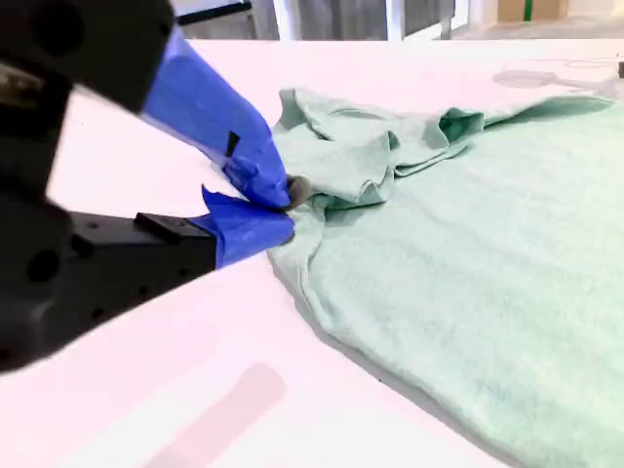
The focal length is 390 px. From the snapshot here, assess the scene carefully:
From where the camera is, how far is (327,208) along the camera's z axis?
17.4 cm

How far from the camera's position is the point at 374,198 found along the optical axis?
0.571 feet

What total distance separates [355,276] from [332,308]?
0.02 m

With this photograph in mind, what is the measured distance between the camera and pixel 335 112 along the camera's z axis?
26.4 cm

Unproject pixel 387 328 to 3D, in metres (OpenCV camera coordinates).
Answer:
(0.022, 0.028, 0.119)

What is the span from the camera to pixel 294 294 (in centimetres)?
14.0

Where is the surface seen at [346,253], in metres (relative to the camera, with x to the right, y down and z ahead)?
(0.012, 0.006, 0.152)

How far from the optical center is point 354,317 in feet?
0.41

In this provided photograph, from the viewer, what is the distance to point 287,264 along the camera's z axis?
0.479ft

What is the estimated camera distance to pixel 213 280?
0.499 feet

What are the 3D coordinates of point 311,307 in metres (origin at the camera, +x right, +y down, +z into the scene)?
(-0.001, 0.023, 0.130)

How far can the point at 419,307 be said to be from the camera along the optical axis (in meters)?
0.12

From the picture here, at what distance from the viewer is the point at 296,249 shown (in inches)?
5.90
